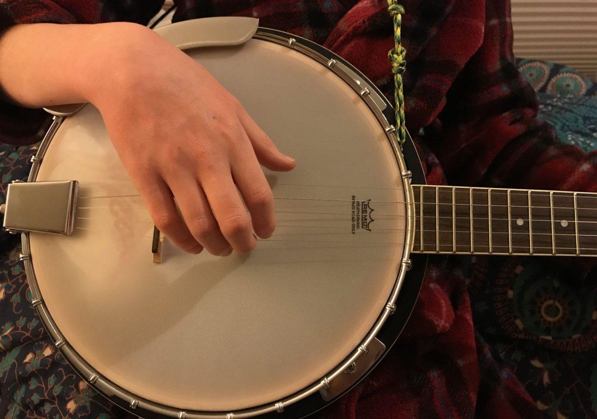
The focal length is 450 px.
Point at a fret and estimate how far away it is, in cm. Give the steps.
Pixel: (429, 219)
Opposite edges: (429, 186), (430, 251)
Size in pixels = √((430 − 429)² + (251 − 186)²) = 65 px
Actual size ≈ 4.9 cm
Distance from the camera = focal length × actual size / size in pixels = 450 × 4.9 / 65 = 33.9 cm
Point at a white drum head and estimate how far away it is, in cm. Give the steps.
Pixel: (233, 295)
Opposite edges: (74, 349), (391, 149)
Size in pixels = √((391 − 74)² + (349 − 149)²) = 375 px
Actual size ≈ 27.2 cm
Distance from the camera = focal length × actual size / size in pixels = 450 × 27.2 / 375 = 32.6 cm
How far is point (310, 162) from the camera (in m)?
0.335
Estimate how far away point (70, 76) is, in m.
0.303
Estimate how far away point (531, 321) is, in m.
0.433
